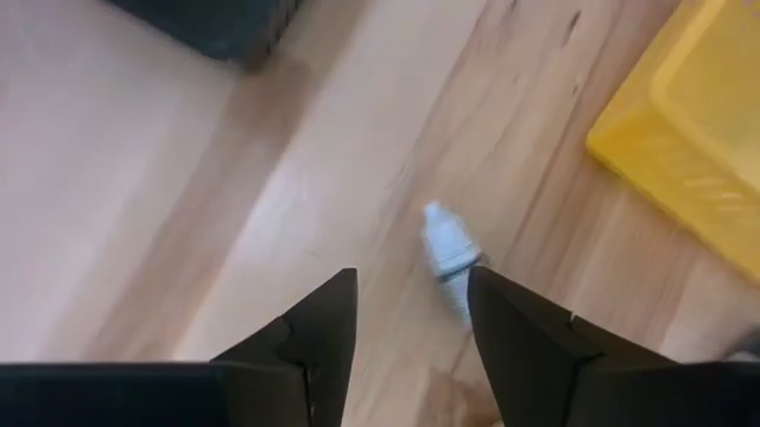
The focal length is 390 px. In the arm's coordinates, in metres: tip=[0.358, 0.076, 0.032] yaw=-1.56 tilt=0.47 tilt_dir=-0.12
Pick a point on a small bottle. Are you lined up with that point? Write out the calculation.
Small bottle: at (455, 254)
Spot straight below the gripper: (401, 278)
Error right in the image ≈ 0.020 m
Error up in the image ≈ 0.010 m
Image right, in the arm's axes = (cos(yaw), sin(yaw)) = (cos(-1.56), sin(-1.56)) = (0.011, -1.000)
Image up, in the arm's axes = (-sin(yaw), cos(yaw)) = (1.000, 0.011)
Move = error right * image right + error up * image up = 0.020 * (0.011, -1.000) + 0.010 * (1.000, 0.011) = (0.010, -0.020) m
Goal = tip + move = (0.358, 0.076) + (0.010, -0.020) = (0.368, 0.056) m
Length of the move = sqrt(0.010^2 + (-0.020)^2) = 0.022 m
Lined up (within 0.02 m)? 0.022 >= 0.02, so no
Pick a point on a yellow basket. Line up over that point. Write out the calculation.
Yellow basket: at (673, 135)
Spot straight below the gripper: (401, 278)
Error right in the image ≈ 0.076 m
Error up in the image ≈ 0.043 m
Image right, in the arm's axes = (cos(yaw), sin(yaw)) = (cos(-1.56), sin(-1.56)) = (0.011, -1.000)
Image up, in the arm's axes = (-sin(yaw), cos(yaw)) = (1.000, 0.011)
Move = error right * image right + error up * image up = 0.076 * (0.011, -1.000) + 0.043 * (1.000, 0.011) = (0.044, -0.076) m
Goal = tip + move = (0.358, 0.076) + (0.044, -0.076) = (0.402, 0.000) m
Length of the move = sqrt(0.044^2 + (-0.076)^2) = 0.088 m
Lined up before moving (within 0.02 m)? 0.088 >= 0.02, so no
